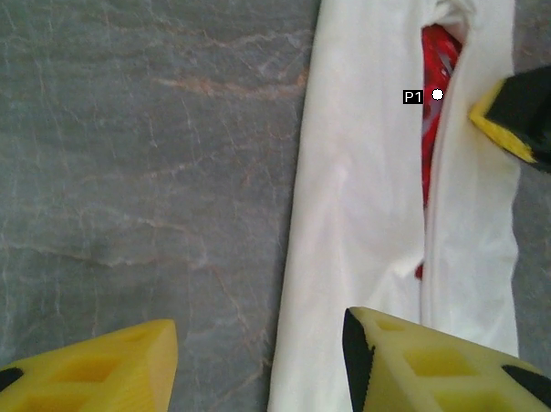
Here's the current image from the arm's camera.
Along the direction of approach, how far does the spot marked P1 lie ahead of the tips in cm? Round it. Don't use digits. Twenty-three centimetres.
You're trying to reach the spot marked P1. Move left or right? Right.
